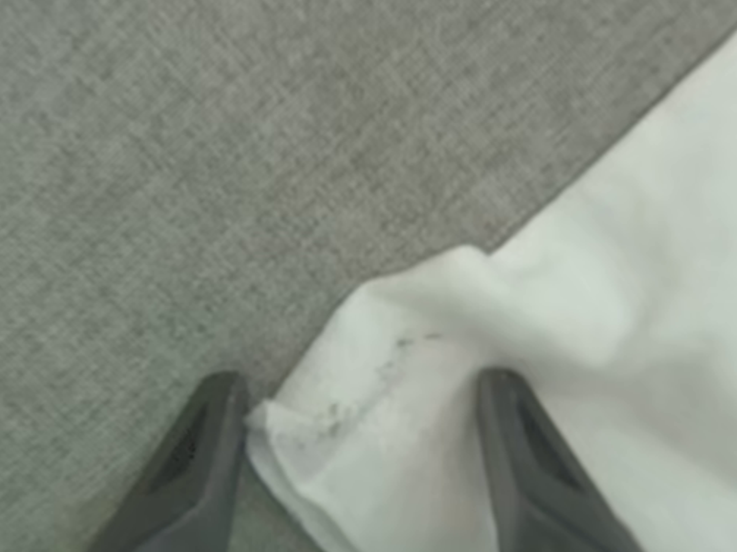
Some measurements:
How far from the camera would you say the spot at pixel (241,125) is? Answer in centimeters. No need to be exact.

9 cm

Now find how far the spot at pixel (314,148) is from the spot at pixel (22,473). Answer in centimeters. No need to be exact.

6 cm

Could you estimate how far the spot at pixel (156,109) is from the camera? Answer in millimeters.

94 mm

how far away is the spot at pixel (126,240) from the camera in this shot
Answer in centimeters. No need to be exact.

9 cm

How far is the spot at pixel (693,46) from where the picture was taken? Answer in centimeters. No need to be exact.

10 cm

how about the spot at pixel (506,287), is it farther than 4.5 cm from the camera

Yep

